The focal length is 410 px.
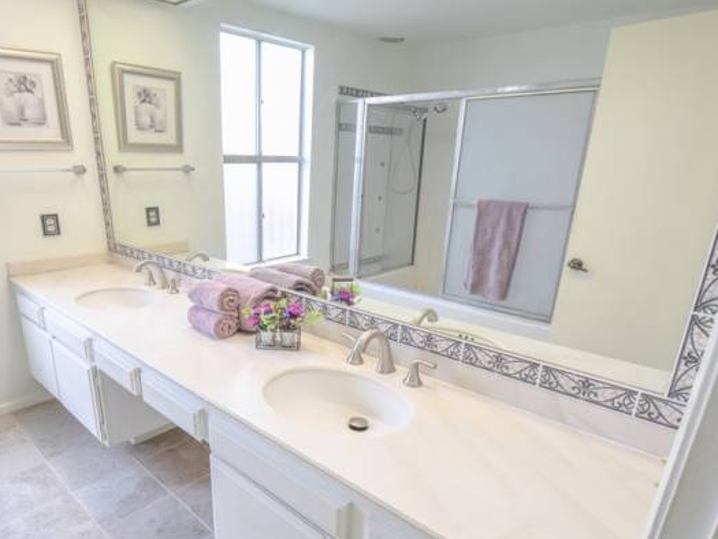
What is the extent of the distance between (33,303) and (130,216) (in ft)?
2.19

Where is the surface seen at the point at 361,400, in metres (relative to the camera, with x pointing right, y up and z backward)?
(-0.01, -0.39, -1.29)

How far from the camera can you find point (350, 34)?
1.47 m

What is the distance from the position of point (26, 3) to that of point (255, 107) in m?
1.34

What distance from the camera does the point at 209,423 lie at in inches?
44.9

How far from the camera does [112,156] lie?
213cm

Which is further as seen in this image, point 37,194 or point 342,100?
point 37,194

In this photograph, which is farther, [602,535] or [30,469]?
[30,469]

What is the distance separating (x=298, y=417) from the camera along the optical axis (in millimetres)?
1231

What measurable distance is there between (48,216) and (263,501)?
200 cm

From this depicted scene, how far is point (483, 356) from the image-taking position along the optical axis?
121 cm

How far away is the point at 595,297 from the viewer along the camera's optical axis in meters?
1.14

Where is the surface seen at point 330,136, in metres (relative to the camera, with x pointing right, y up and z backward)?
(-0.13, 0.53, -1.61)

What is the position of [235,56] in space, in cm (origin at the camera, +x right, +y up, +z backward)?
(-54, 93, -170)

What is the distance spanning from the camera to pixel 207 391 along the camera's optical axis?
3.73ft

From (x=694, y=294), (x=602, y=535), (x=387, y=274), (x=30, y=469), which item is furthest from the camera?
(x=30, y=469)

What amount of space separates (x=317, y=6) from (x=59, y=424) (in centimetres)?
245

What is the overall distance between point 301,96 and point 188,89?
0.67m

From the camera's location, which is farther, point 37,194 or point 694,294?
point 37,194

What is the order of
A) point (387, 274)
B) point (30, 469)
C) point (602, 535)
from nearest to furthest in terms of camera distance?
point (602, 535) → point (387, 274) → point (30, 469)

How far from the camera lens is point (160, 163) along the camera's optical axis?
6.83 feet

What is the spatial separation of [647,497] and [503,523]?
302 mm

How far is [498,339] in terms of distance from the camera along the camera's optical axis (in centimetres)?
124
